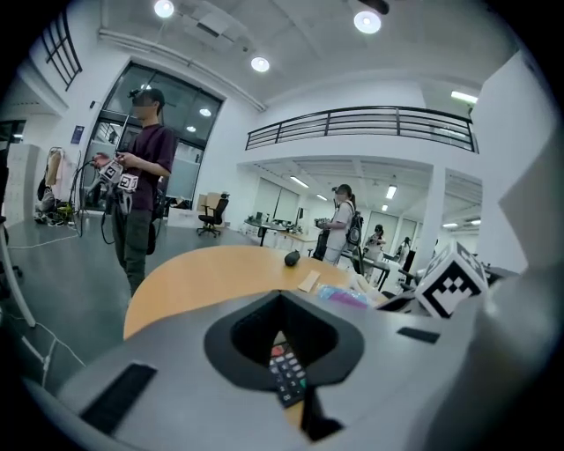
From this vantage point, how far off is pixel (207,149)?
It's roughly 3.50 meters from the lens.

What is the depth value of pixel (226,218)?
Approximately 4.60 meters.

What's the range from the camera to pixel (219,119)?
Approximately 3.41 meters.

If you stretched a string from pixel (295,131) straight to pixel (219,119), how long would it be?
About 2.56 meters apart.

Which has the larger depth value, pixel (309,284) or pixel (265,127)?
Pixel (265,127) lies farther out.

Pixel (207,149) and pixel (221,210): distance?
Around 2.14 meters, point to point.

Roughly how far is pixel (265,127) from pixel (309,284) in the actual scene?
~4.64 meters

